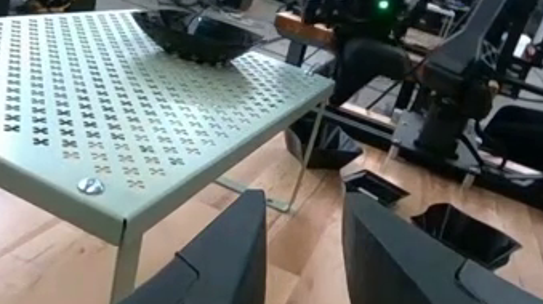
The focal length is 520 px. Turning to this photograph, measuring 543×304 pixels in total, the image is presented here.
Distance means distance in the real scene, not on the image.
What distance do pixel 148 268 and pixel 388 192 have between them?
0.321 metres

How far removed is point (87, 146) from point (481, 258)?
40.4cm

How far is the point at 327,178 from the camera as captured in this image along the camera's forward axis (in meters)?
0.604

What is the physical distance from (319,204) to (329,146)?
0.377ft

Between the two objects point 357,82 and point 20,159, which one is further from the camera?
point 357,82

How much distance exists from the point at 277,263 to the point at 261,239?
35.0 cm

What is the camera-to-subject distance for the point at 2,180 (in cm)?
19.1

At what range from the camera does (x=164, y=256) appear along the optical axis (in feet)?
1.289

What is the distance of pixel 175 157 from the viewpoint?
0.761 ft

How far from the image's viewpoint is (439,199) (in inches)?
25.31

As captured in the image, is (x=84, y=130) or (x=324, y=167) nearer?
(x=84, y=130)

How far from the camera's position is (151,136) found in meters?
0.245

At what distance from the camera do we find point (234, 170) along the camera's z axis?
0.556m

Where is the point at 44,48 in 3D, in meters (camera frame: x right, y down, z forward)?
(-0.144, -0.065, 0.323)

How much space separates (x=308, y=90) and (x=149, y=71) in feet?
0.418

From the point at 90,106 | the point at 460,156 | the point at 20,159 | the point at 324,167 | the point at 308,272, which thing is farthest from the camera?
the point at 460,156

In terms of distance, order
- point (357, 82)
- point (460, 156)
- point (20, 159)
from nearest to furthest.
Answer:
point (20, 159) → point (357, 82) → point (460, 156)

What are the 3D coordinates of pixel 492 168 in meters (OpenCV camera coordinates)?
(0.309, 0.023, 0.729)

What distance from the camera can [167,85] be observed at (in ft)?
1.057

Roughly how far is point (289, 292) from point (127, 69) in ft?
0.660

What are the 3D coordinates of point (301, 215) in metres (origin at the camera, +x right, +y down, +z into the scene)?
(0.029, 0.061, 0.508)

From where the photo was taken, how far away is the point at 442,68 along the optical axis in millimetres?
687

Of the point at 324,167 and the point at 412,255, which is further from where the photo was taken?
the point at 324,167
